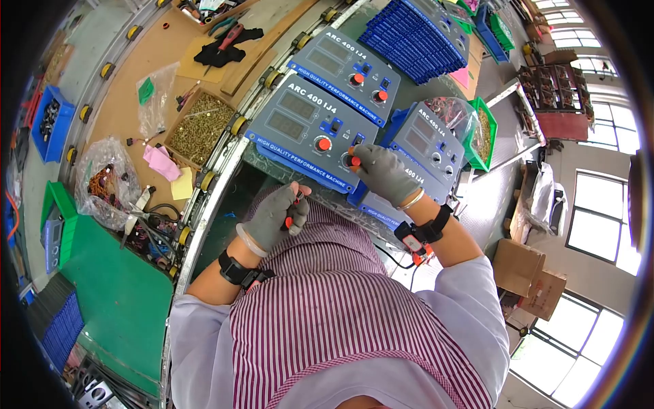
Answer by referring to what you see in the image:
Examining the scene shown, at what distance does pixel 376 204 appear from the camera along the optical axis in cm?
43.2

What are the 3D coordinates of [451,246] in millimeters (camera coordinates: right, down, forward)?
(203, 72, 289)

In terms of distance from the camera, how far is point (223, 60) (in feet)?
1.383

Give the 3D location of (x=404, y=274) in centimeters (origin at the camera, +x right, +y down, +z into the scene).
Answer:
(69.1, 63.8, 165.4)

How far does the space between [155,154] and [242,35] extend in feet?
1.317

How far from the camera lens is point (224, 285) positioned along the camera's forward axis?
0.894 ft

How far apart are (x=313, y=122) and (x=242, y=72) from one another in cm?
28.0

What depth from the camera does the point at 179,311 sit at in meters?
0.221

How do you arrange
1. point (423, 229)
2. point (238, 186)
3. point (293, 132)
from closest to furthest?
point (423, 229) → point (293, 132) → point (238, 186)

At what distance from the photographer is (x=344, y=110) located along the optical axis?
1.220 ft

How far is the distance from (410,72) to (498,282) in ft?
12.676

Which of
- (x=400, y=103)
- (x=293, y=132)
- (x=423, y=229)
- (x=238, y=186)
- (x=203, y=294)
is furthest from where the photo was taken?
(x=238, y=186)

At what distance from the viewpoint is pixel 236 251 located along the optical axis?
0.963 ft

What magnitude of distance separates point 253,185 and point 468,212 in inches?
83.48

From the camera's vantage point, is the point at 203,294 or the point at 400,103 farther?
the point at 400,103

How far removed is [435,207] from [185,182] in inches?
22.37

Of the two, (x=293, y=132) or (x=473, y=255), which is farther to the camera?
(x=293, y=132)

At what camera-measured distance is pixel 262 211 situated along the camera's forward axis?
29.9 cm

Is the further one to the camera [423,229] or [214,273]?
[423,229]

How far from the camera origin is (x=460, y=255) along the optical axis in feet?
0.922

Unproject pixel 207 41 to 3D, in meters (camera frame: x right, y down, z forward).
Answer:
(-0.336, -0.457, 0.390)

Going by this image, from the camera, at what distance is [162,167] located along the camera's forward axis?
1.345 ft

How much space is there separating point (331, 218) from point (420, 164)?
0.825 feet
